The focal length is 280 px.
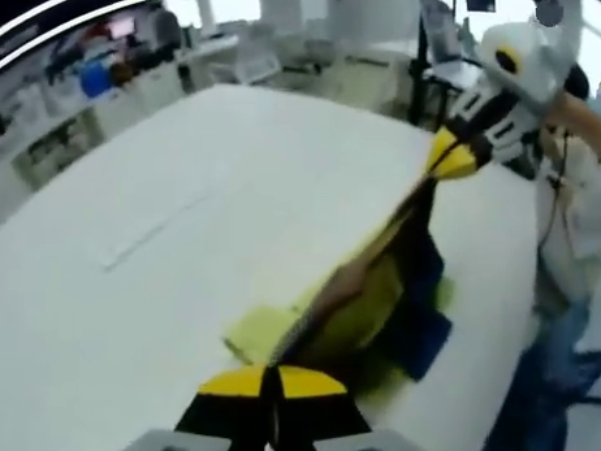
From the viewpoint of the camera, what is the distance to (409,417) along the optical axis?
8.80 inches

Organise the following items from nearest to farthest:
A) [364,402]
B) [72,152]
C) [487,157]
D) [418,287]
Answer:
[487,157]
[364,402]
[418,287]
[72,152]

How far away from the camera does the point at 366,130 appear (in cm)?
64.6

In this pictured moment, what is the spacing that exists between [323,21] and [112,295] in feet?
13.03

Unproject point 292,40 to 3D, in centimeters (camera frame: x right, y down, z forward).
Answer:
(-3.6, -236.9, 296.8)

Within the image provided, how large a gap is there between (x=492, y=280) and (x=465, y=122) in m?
0.25

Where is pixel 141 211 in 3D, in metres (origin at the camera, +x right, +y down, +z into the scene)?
(-0.306, -0.033, 0.472)

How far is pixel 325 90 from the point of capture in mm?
3096

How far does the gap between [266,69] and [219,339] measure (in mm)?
2390

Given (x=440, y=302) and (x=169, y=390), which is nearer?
(x=169, y=390)

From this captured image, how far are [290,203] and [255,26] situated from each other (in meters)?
2.23

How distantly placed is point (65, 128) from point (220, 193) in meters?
4.34

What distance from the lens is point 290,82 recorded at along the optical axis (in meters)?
3.39

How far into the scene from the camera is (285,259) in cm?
37.9

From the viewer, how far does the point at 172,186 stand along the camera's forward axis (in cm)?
52.1

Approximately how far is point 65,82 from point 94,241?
2036mm

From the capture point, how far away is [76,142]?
2.83 meters

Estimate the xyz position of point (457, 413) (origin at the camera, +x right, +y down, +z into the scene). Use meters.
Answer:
(0.183, 0.200, 0.217)

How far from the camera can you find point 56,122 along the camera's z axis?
135.5 cm

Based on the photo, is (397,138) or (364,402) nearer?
(364,402)

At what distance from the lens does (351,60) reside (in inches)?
172.87

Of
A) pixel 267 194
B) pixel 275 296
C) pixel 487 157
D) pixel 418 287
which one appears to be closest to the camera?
pixel 487 157

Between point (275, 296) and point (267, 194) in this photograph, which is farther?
point (267, 194)
